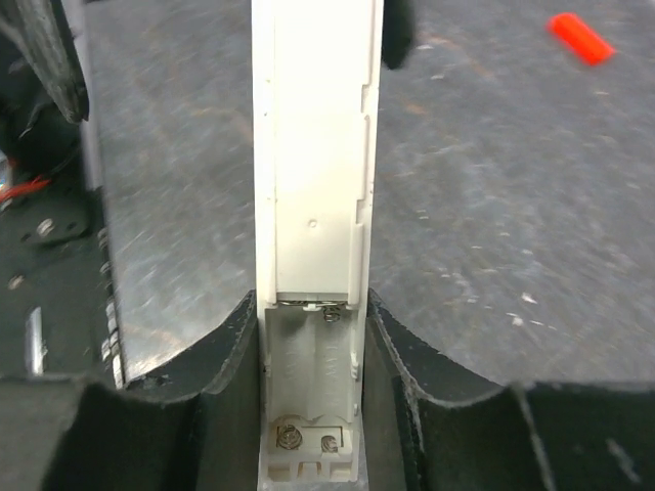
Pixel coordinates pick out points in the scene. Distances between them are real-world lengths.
straight-line distance pixel (321, 218) to pixel (123, 411) - 8.2 cm
lens-to-pixel (571, 307) distance - 39.5 cm
pixel (349, 170) depth from viewpoint - 11.7 cm
pixel (248, 27) distance from viewpoint - 52.9 cm
